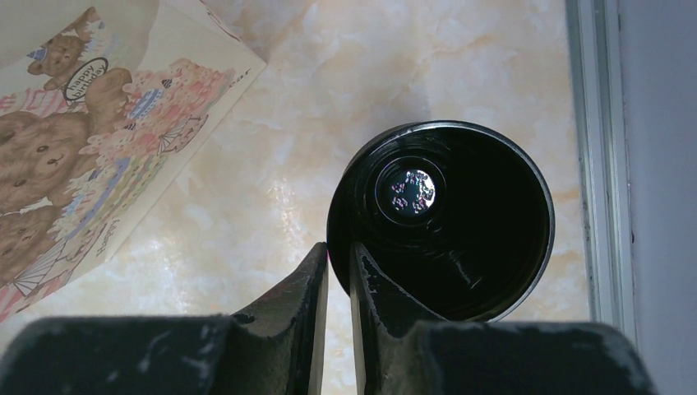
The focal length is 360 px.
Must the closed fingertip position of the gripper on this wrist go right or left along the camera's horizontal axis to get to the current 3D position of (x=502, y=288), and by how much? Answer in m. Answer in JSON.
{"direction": "right", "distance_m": 0.071}

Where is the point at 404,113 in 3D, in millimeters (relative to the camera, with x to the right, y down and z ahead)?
(41, -64, 264)

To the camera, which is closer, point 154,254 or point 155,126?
point 155,126

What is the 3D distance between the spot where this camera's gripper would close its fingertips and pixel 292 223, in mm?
140

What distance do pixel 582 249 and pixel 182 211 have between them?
32.2 cm

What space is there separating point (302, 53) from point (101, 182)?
0.506ft

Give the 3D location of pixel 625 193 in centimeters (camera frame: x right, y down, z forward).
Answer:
(21.2, -0.5, 26.9)

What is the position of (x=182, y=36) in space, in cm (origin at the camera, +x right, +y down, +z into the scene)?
(-7.2, -7.0, 15.2)

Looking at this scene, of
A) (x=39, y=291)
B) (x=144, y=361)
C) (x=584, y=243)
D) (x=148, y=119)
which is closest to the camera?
(x=144, y=361)

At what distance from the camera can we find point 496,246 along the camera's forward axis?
0.167m

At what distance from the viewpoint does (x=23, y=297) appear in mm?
210

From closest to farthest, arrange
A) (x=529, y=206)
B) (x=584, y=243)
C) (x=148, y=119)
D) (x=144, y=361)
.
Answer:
(x=144, y=361), (x=529, y=206), (x=148, y=119), (x=584, y=243)

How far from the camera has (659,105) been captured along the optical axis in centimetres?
24.7

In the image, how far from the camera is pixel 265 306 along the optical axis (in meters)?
0.082

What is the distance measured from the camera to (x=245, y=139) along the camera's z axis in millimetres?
271

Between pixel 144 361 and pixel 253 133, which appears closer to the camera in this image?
pixel 144 361

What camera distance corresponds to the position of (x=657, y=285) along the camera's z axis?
0.279m

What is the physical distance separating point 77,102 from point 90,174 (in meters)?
0.060

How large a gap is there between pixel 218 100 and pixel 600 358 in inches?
9.91

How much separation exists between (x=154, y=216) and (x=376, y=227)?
0.188m

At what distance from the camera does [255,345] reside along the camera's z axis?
0.134 feet

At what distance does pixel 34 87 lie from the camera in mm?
108

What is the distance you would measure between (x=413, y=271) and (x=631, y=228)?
0.682ft

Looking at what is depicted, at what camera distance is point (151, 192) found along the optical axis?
0.883 feet

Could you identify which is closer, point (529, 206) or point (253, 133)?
point (529, 206)

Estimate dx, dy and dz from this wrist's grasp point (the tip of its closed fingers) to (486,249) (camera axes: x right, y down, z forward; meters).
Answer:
(0.071, 0.004, 0.022)

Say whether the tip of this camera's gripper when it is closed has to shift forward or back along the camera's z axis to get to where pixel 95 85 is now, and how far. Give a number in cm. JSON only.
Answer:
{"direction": "back", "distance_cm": 1.9}
